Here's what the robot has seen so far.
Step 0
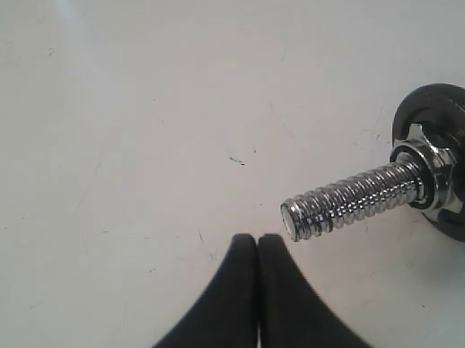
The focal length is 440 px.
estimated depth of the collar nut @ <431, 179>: 23 cm
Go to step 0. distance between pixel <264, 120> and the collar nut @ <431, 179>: 15 cm
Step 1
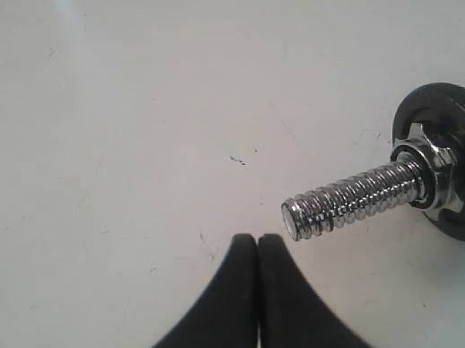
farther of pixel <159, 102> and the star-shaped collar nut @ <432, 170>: Pixel <159, 102>
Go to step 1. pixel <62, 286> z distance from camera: 27 cm
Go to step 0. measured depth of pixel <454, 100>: 22 cm
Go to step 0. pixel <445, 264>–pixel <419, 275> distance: 2 cm
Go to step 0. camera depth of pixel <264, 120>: 35 cm
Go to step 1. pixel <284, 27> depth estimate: 45 cm
